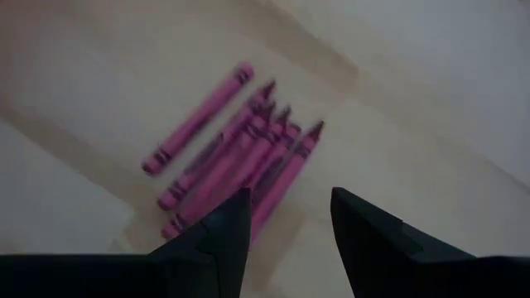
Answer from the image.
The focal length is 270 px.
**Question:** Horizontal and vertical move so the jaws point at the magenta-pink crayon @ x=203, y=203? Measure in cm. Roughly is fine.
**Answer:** 4 to the left and 2 down

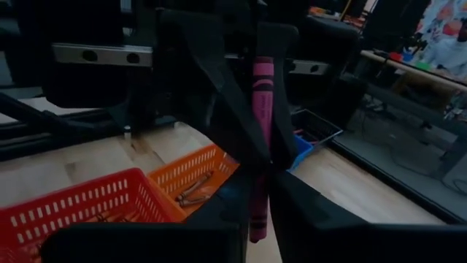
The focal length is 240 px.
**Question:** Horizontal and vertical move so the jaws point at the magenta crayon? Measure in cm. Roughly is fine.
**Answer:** 0 to the right and 5 up

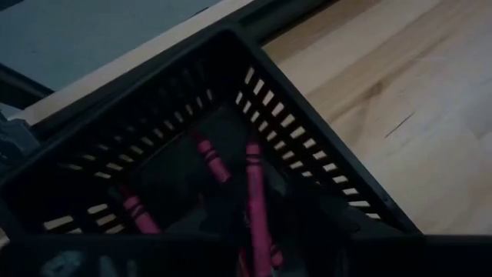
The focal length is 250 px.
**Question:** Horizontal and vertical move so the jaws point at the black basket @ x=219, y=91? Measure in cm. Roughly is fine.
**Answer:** 3 to the left and 3 up

